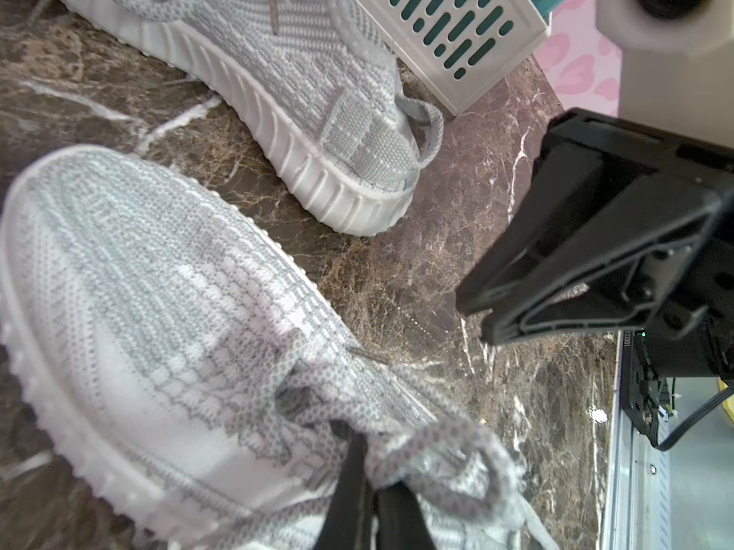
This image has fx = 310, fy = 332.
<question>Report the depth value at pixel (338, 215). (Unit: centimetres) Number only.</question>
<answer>16.4</answer>
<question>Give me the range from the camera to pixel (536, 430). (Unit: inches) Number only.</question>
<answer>9.7</answer>
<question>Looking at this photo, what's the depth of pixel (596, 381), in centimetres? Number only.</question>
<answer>32.1</answer>
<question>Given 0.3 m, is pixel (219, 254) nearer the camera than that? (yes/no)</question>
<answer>Yes</answer>
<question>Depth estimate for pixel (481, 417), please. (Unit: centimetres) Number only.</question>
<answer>21.6</answer>
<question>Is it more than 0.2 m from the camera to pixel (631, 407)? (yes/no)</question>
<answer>Yes</answer>
